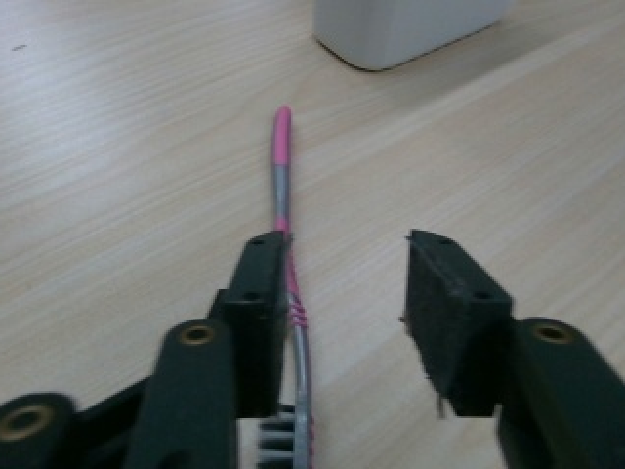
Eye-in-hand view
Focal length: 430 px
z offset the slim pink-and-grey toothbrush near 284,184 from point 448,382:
126 millimetres.
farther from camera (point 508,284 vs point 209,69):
Point 209,69.
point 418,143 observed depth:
233 millimetres.
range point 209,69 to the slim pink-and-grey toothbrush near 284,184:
111 millimetres.
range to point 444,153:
229 millimetres.
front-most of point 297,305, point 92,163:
Point 297,305.
